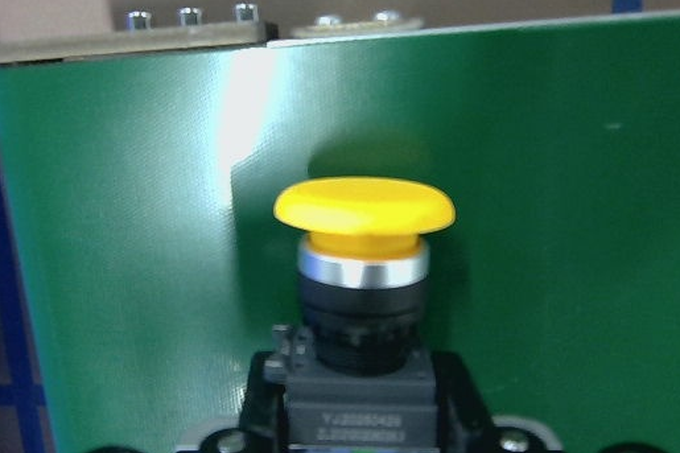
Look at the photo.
How far is the yellow button @ <357, 217> from me, looking through this camera? Answer: 134 millimeters
In the image, to point at the yellow button @ <357, 217>, up or down for the end effector? Answer: up
